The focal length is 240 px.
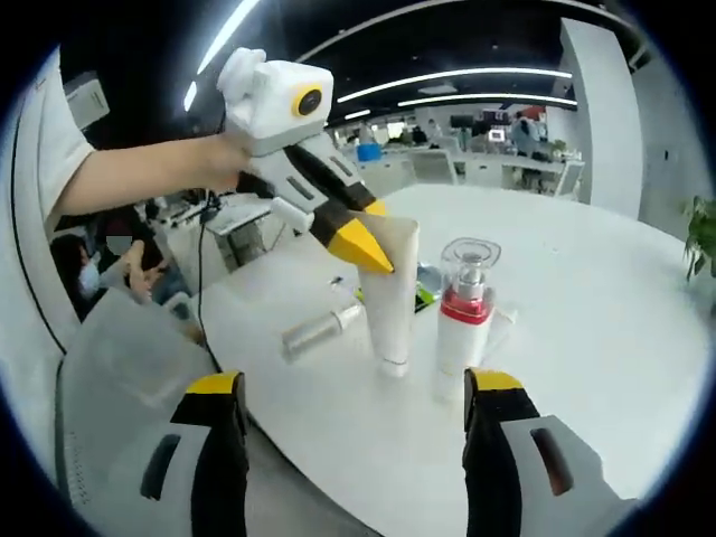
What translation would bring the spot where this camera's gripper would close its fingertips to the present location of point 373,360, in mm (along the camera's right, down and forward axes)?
(13, 58, 155)

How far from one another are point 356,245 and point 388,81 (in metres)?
5.266

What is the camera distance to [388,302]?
0.633ft

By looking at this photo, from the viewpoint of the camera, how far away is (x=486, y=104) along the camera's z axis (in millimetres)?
3373

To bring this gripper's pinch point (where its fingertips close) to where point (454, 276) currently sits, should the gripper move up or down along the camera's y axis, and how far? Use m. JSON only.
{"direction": "up", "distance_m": 0.051}

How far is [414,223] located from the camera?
0.157 meters

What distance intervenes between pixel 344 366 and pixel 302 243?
48.4 cm

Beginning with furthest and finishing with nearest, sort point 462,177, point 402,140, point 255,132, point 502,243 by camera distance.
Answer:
point 402,140 → point 462,177 → point 502,243 → point 255,132

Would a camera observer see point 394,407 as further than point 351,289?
No

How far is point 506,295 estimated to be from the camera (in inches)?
12.87

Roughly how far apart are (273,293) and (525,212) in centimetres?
79.3

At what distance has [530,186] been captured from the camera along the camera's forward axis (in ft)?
8.363

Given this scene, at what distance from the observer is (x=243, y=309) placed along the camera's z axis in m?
0.440

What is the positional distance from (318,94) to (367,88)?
5.393 meters

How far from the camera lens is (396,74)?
3393 millimetres

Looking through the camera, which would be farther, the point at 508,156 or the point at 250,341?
the point at 508,156

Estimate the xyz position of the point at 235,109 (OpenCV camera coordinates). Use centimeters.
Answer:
(-8.5, -11.6, 12.5)

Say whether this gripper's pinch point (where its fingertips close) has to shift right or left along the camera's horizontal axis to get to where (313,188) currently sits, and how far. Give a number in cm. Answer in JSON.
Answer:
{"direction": "left", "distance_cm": 4.1}

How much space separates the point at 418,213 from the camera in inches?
29.59

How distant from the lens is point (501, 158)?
86.17 inches

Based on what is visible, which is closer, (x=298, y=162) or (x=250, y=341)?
(x=298, y=162)

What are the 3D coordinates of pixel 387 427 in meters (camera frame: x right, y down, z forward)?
(0.034, 0.159, 0.200)

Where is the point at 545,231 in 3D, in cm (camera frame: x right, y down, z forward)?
(52.6, -10.8, 48.9)

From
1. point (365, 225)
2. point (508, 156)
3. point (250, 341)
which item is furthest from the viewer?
point (508, 156)

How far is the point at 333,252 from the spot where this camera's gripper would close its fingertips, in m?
0.083

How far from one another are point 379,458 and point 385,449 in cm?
1.1

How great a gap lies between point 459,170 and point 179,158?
8.217 ft
